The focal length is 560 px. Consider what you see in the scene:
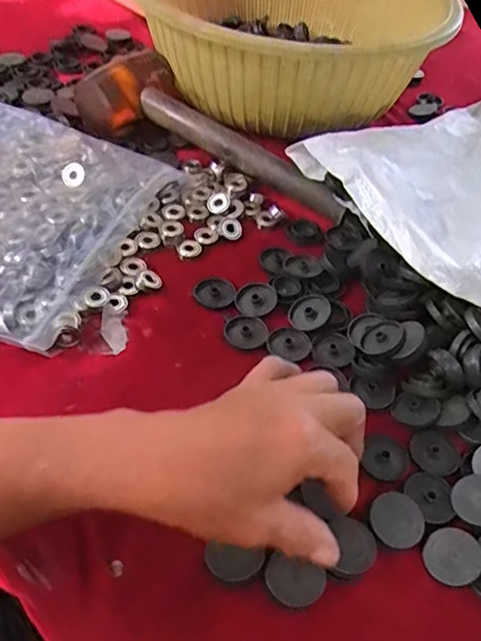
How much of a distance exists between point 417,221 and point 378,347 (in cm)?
10.6

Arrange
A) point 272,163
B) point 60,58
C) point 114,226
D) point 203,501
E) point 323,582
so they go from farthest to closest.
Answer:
1. point 60,58
2. point 272,163
3. point 114,226
4. point 323,582
5. point 203,501

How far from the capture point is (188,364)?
0.414 meters

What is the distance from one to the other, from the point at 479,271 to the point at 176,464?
0.258 metres

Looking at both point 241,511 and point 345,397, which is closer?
point 241,511

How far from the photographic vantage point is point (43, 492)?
0.248 meters

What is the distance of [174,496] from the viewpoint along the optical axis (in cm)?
24.3

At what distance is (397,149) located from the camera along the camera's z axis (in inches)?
20.10

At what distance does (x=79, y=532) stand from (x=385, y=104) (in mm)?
516

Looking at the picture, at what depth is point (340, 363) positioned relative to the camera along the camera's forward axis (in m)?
0.419

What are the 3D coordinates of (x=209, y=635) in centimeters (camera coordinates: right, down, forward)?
(-1.7, 16.8, 29.2)

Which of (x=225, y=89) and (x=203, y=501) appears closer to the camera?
(x=203, y=501)

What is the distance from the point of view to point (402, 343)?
1.316 ft

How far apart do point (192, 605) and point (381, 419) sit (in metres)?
0.173

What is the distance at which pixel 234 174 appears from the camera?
548 mm

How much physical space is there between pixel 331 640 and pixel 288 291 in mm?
257

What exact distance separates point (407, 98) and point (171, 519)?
0.645 m

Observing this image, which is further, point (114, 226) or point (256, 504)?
point (114, 226)

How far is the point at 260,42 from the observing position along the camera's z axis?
0.504m

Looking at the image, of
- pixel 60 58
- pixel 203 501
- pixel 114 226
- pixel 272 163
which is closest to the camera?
pixel 203 501

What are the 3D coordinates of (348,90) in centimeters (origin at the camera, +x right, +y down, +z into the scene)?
(10.6, -22.4, 55.3)

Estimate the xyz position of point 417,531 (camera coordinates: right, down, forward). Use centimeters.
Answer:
(10.5, 12.5, 32.4)

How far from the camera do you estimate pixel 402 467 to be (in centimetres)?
36.3
